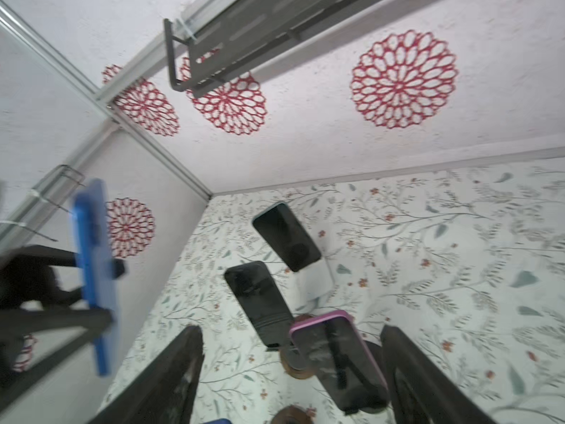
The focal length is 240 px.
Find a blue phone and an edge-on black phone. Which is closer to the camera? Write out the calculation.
Blue phone: at (93, 249), depth ≈ 16.6 cm
Edge-on black phone: at (250, 281), depth ≈ 33.3 cm
Compare the depths: 16.6 < 33.3
Closer to the camera: blue phone
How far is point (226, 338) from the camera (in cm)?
51.4
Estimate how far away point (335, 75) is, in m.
0.440
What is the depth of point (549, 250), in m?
0.325
